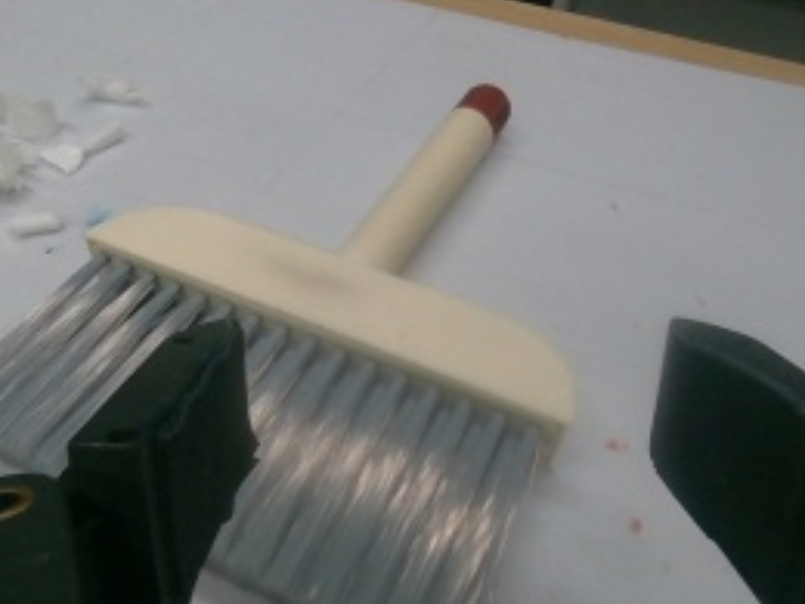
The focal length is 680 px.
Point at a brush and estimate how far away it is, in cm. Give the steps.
Pixel: (410, 394)
Edges: (132, 214), (559, 434)
Span in the image = √((559 - 132)² + (434 - 214)²) = 480 px
True span ≈ 15.0 cm
Distance = focal length × true span / span in the image = 680 × 15.0 / 480 = 21.2 cm
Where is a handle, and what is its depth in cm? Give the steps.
Pixel: (419, 196)
Edges: (410, 163), (454, 197)
Span in the image = √((454 - 410)² + (197 - 163)²) = 56 px
True span ≈ 2.2 cm
Distance = focal length × true span / span in the image = 680 × 2.2 / 56 = 26.7 cm
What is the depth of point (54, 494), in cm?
6.6
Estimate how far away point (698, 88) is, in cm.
37.1
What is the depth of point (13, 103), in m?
0.294
